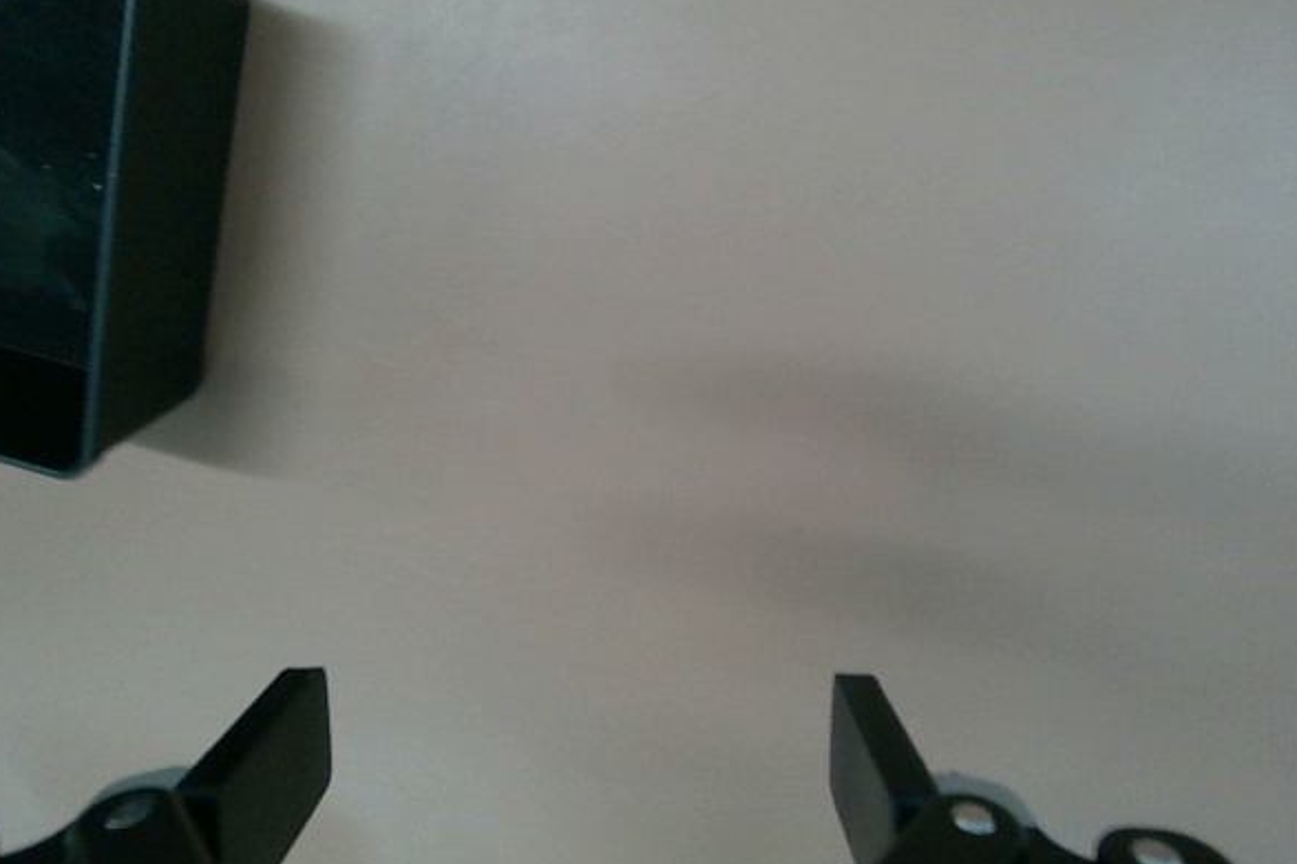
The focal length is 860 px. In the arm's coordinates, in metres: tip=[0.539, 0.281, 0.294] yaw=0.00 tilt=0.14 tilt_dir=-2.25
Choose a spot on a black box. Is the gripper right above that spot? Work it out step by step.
Black box: pixel (89, 49)
Where the gripper would land: (668, 371)
Offset right in the picture ≈ -0.293 m
Offset up in the picture ≈ 0.169 m
Picture right, in the arm's axes = (cos(yaw), sin(yaw)) = (cos(0.00), sin(0.00)) = (1.000, 0.000)
Picture up, in the arm's axes = (-sin(yaw), cos(yaw)) = (0.000, 1.000)
Move = offset right × picture right + offset up × picture up = -0.293 × (1.000, 0.000) + 0.169 × (0.000, 1.000) = (-0.293, 0.169) m
New position = tip + move = (0.539, 0.281) + (-0.293, 0.169) = (0.246, 0.450) m
Distance to move = √((-0.293)² + 0.169²) = 0.338 m
Lined up (within 0.02 m)? 0.338 ≥ 0.02, so no
